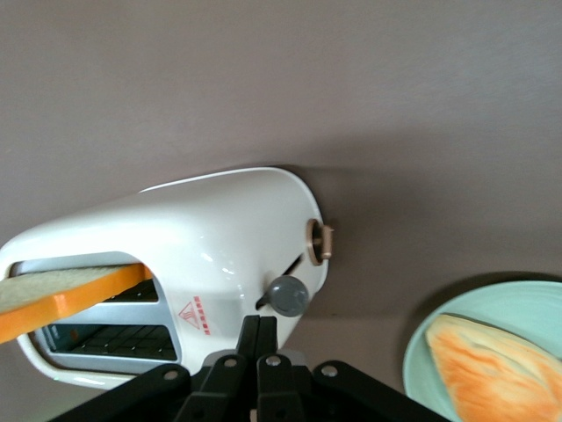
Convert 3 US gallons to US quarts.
12 quarts
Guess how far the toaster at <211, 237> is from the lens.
7.4 inches.
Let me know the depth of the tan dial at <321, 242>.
10.9 inches.
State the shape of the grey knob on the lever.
Round
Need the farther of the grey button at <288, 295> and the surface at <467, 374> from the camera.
The surface at <467, 374>.
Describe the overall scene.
A white two-slot toaster rests on a plain grey-brown surface with a slice of bread sticking out of one slot. To the right, a pale green plate holds a piece of golden-brown bread. A black gripper reaches in from the bottom edge.
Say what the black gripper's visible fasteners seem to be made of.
Metal
